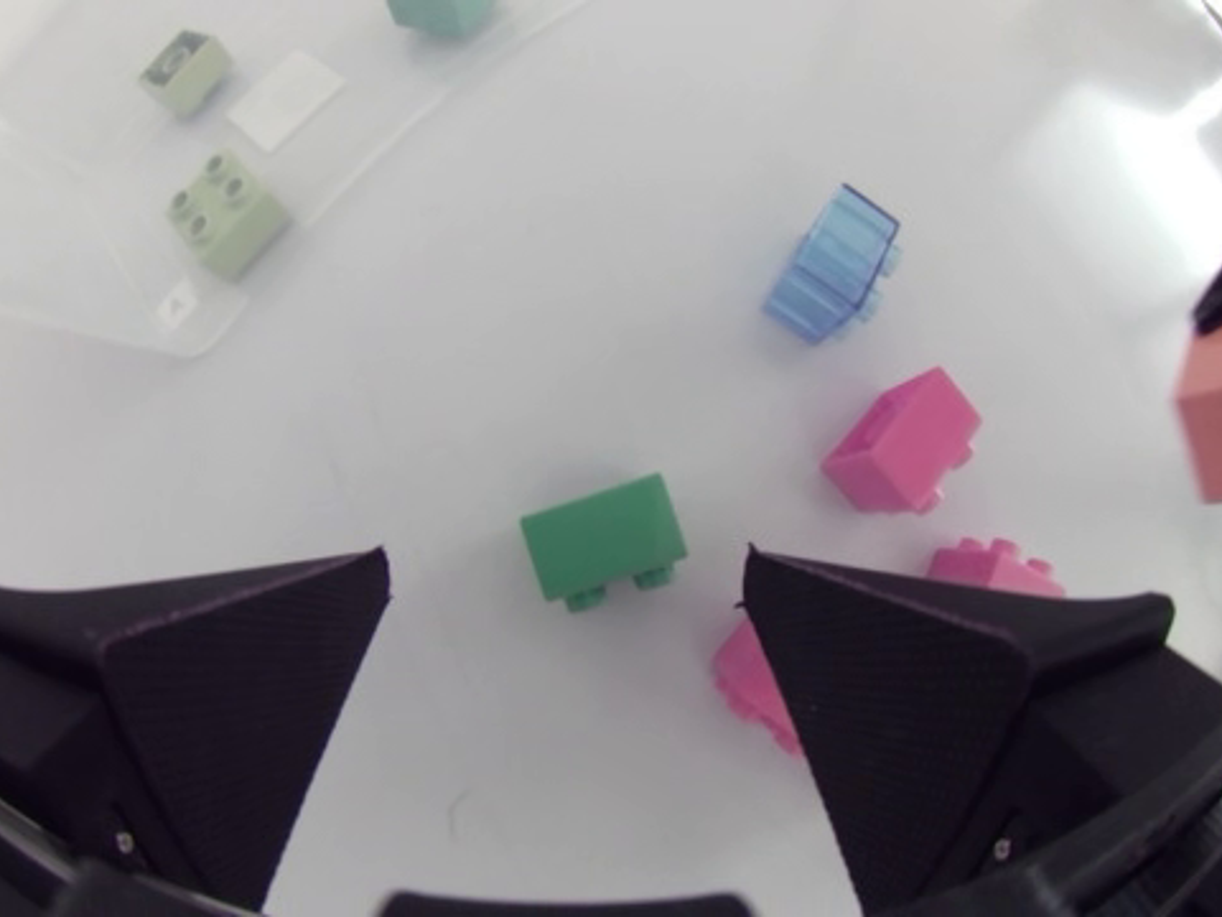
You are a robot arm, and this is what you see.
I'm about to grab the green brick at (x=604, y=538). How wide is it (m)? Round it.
0.02 m
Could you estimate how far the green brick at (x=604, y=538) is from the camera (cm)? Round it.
12 cm
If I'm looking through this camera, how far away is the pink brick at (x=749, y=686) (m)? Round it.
0.11 m
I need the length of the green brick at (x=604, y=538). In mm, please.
32 mm
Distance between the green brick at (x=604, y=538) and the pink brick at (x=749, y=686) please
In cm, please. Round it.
5 cm
